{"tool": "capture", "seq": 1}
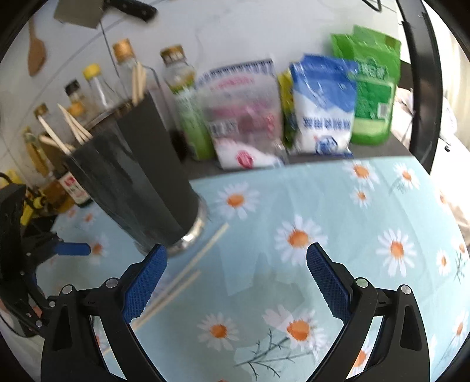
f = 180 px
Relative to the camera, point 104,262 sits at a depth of 21.0 cm.
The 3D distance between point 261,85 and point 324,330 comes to 28.2 cm.
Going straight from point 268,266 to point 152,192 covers 13.5 cm.
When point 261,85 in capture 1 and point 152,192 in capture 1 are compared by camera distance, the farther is point 261,85 in capture 1.
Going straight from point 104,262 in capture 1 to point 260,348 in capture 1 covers 24.3 cm.
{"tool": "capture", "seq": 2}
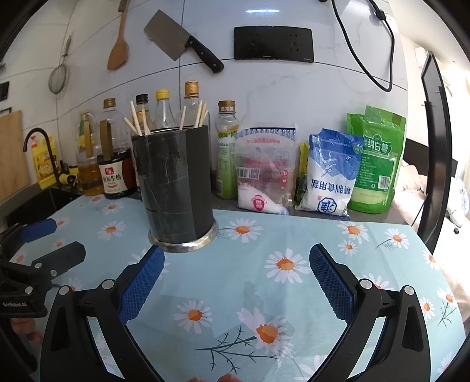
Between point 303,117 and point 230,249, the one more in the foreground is point 230,249.
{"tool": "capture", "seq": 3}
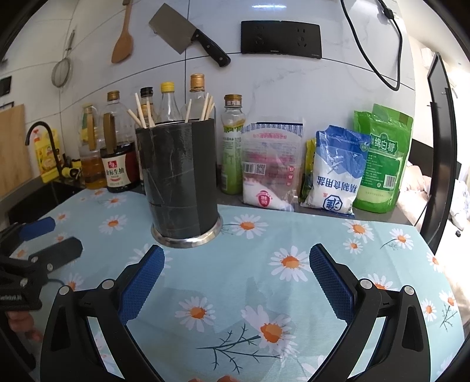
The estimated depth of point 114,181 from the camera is 37.8 cm.
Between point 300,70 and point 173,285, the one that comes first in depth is point 173,285.
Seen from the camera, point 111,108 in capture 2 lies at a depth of 33.8 cm.
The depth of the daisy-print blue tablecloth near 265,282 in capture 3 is 19.0 cm.
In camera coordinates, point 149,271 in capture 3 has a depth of 8.2 cm.
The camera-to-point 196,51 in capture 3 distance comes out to 31.9 cm.
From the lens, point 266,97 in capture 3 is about 33.9 cm away.
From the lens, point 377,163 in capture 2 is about 29.4 cm away.
